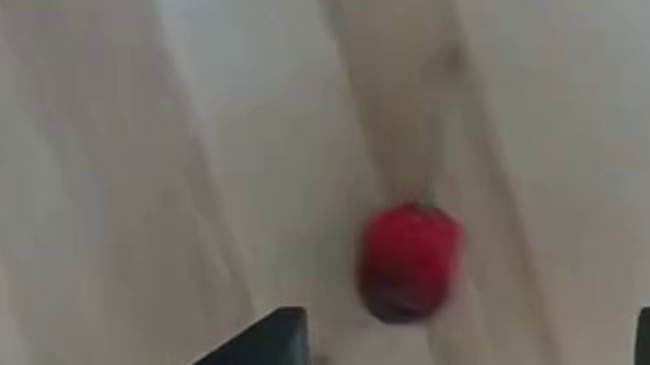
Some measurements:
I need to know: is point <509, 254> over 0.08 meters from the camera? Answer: Yes
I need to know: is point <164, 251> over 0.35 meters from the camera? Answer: No
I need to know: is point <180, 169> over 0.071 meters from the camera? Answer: Yes
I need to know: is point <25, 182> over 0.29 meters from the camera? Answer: No
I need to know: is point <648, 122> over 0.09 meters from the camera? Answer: Yes
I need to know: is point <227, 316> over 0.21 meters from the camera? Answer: No
